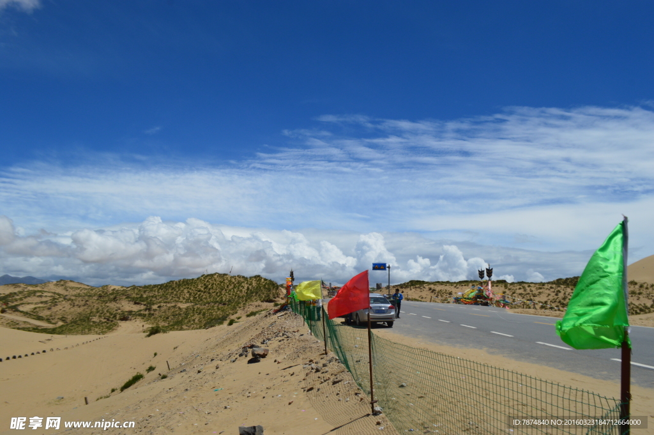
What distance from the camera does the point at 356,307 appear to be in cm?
765

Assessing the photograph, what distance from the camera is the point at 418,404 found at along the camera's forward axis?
24.0ft

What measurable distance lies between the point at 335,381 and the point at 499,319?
17.2 m

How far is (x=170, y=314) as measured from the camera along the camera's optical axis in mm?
55594

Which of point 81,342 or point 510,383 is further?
point 81,342

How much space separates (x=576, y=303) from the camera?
3.38 meters

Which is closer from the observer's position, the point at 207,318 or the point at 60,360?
the point at 60,360

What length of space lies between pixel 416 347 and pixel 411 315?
14069 mm

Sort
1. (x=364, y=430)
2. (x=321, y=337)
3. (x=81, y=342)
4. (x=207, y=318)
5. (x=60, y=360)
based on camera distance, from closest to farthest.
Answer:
(x=364, y=430), (x=321, y=337), (x=60, y=360), (x=81, y=342), (x=207, y=318)

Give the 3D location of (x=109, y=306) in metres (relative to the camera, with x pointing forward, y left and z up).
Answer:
(58.84, 31.25, -12.76)

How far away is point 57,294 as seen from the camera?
221ft

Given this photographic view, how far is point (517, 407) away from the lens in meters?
6.76

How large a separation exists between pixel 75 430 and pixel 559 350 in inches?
583

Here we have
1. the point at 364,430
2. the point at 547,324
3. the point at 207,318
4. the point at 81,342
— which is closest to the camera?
the point at 364,430

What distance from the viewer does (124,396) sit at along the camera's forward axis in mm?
17766

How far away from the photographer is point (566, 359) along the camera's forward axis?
10875 millimetres

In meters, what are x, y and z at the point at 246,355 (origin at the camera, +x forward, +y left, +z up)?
(15.84, 3.12, -5.33)

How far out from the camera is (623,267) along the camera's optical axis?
328 centimetres

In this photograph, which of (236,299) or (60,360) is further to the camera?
(236,299)

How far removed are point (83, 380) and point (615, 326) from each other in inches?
1180

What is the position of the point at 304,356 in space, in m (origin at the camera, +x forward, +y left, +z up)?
(12.96, 0.70, -4.39)

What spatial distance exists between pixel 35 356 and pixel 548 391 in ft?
118

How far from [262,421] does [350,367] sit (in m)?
2.28
